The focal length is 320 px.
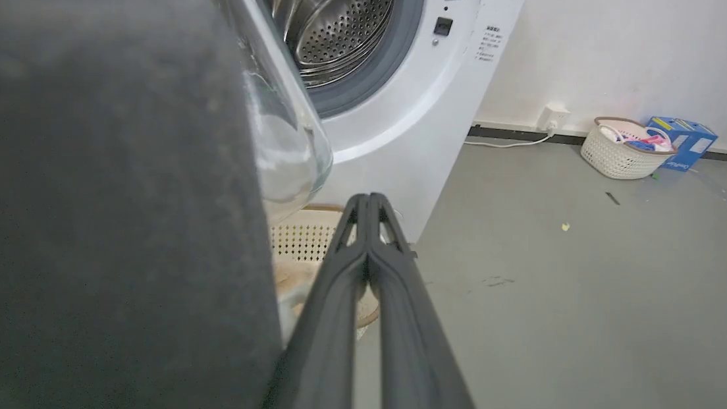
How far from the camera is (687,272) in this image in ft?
2.85

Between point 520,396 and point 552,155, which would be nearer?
point 520,396

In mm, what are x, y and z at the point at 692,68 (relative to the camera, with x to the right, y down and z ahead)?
(1320, -544, 1151)

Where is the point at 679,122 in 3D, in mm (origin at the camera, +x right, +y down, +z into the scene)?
(1363, -351, 1267)

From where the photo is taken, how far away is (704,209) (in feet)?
3.71

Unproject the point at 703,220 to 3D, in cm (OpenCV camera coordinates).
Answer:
(122.7, 6.4, 107.2)

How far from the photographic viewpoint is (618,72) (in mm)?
1123

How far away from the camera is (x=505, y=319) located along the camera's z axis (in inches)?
26.80

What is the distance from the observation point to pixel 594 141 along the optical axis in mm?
1207

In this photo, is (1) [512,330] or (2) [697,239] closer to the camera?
(1) [512,330]

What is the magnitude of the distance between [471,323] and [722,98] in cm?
170.3

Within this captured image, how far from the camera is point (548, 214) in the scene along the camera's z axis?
3.157ft

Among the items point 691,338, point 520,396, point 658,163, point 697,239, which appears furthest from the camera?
point 658,163

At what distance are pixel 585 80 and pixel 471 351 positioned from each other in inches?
43.25

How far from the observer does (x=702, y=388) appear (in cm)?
62.3

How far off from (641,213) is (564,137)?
414 mm

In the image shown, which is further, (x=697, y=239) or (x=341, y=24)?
(x=697, y=239)

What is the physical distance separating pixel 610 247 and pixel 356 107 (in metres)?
0.88

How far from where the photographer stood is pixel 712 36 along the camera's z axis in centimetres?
106.4

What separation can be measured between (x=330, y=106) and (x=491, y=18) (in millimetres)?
256

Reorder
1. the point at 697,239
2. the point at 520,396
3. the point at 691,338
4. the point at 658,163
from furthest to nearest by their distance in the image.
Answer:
the point at 658,163 → the point at 697,239 → the point at 691,338 → the point at 520,396

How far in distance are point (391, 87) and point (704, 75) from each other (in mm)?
1586

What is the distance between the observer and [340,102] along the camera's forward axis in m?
0.49
